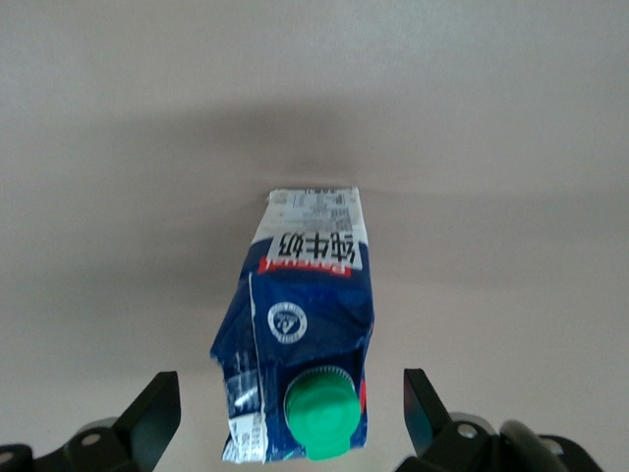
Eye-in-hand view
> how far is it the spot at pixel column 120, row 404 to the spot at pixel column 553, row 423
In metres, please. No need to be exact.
0.49m
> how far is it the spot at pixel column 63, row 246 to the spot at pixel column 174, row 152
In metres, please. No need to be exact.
0.15m
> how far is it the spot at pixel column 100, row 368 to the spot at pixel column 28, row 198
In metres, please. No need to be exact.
0.19m
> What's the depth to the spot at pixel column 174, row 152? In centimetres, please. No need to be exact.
32cm
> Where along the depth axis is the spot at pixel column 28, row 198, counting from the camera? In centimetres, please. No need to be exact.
34cm
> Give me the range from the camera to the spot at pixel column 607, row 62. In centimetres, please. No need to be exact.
28cm
